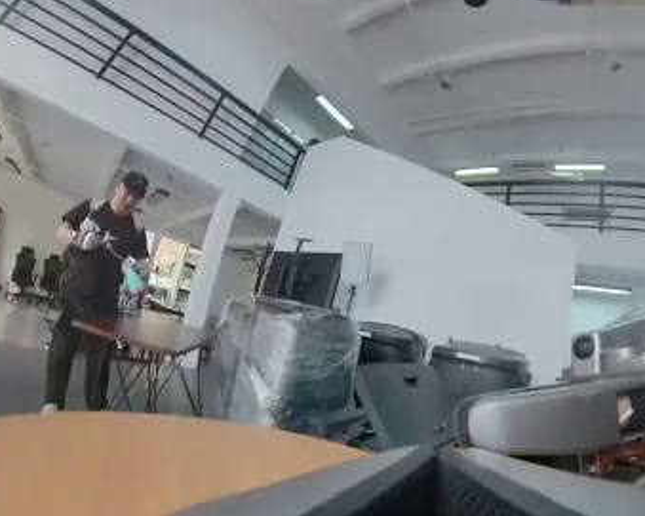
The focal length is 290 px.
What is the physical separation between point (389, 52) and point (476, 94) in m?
2.426

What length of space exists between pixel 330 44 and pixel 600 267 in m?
7.420

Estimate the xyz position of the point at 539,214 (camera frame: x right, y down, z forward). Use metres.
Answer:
(3.802, -0.948, 4.190)

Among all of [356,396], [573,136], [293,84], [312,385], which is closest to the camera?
[312,385]

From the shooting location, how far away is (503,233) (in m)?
2.710

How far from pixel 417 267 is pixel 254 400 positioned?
253.0 centimetres

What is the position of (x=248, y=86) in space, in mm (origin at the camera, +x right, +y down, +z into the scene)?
(-1558, -3196, 5443)

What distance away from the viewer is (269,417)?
141.7 centimetres

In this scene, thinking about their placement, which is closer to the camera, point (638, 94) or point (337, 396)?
point (337, 396)

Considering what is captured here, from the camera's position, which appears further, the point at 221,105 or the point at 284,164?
the point at 284,164

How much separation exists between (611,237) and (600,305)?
1783mm

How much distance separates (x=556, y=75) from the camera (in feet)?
14.860

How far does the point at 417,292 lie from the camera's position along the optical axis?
3.277m

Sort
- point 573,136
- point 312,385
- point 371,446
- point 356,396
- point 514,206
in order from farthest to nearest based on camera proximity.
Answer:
point 573,136 > point 514,206 > point 356,396 > point 312,385 > point 371,446

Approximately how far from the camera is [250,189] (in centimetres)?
548.6

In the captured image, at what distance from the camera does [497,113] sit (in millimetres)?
6244

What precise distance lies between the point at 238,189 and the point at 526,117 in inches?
277.30

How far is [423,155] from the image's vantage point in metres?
8.991

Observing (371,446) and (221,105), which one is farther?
(221,105)

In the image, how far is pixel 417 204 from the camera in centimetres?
368.5

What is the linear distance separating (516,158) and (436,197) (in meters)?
6.191

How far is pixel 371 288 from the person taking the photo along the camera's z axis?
3.806 metres

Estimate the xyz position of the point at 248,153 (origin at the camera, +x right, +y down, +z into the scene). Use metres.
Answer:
(-1.389, -1.869, 5.429)
